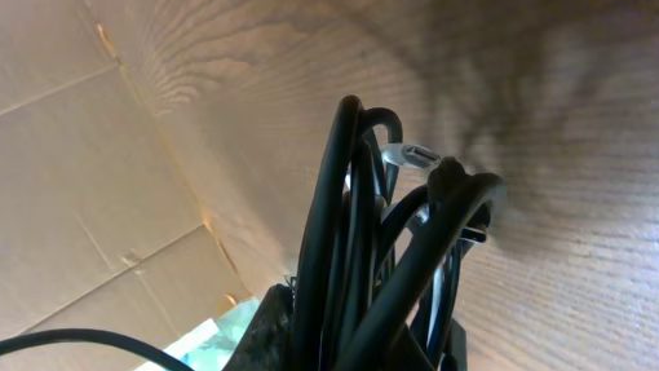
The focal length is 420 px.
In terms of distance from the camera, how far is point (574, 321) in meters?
0.152

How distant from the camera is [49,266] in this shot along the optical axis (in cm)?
78.9

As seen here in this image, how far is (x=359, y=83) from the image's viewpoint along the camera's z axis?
0.182 meters

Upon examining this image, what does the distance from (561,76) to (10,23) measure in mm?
923

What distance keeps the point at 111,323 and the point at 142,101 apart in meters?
0.458

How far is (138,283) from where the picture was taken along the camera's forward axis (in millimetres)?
867

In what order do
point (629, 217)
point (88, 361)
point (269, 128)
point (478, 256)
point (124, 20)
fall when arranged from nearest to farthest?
point (629, 217) → point (478, 256) → point (269, 128) → point (124, 20) → point (88, 361)

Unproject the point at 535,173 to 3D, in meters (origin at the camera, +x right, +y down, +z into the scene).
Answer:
(0.064, -0.004, 0.131)

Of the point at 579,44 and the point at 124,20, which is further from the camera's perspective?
the point at 124,20

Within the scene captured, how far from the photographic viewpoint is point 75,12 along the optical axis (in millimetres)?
760

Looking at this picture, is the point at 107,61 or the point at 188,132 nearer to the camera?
the point at 188,132

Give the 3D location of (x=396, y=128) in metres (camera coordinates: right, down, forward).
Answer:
(0.026, -0.022, 0.165)

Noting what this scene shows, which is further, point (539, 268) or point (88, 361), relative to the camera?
point (88, 361)

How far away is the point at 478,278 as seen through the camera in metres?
0.187

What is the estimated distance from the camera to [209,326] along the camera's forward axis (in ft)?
3.108

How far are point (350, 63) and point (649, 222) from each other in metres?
0.119

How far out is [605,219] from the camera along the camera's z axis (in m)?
0.119

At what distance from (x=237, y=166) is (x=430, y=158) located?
313mm

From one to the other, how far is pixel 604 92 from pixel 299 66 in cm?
14.8

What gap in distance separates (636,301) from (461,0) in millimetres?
102

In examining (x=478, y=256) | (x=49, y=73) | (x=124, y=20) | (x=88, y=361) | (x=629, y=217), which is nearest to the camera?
(x=629, y=217)

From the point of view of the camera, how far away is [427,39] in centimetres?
13.7

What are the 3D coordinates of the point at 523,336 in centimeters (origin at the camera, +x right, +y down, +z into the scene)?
(8.2, 6.4, 18.2)
